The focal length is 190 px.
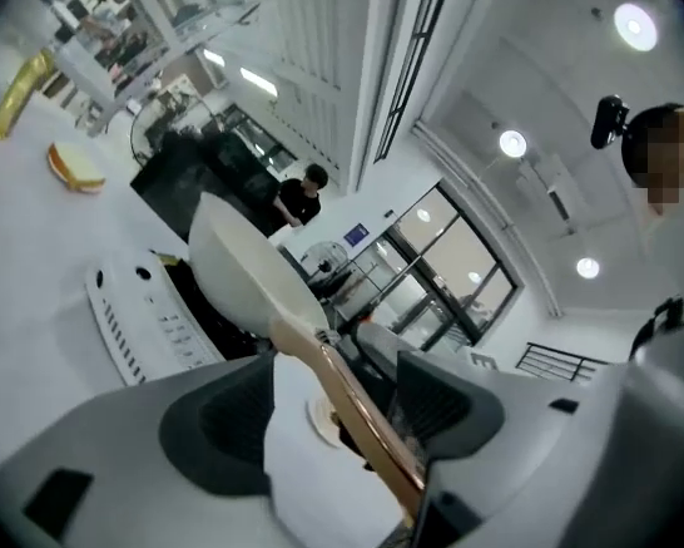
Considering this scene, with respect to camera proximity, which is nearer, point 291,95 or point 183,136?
point 183,136

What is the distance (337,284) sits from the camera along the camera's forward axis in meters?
3.428

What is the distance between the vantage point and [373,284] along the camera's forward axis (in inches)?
156.54

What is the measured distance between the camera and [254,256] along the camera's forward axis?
41.9cm

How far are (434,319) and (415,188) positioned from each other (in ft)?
9.791

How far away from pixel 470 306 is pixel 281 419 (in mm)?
4989

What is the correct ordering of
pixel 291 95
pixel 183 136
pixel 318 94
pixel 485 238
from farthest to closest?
pixel 485 238 → pixel 291 95 → pixel 318 94 → pixel 183 136

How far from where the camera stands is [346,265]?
149.16 inches

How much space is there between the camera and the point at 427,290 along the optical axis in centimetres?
404.9

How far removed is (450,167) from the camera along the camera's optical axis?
3.647 m

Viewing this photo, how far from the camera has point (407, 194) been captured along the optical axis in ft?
12.743

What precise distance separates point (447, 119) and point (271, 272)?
18.295 ft

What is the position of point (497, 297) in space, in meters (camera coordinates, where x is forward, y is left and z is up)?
(4.167, -4.076, -0.658)

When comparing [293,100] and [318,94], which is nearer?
[318,94]

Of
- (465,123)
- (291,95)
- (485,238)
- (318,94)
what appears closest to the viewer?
(318,94)

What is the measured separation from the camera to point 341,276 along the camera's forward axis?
11.321 feet

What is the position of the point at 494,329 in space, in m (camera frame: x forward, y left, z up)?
(3.881, -3.733, -1.387)

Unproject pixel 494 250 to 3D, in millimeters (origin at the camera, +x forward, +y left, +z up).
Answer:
(4131, -3932, 580)

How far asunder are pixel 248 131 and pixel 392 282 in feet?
17.702

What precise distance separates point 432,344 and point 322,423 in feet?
14.193

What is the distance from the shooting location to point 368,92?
4.781 ft

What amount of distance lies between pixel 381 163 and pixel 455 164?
172.2 centimetres

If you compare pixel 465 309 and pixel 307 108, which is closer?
pixel 307 108
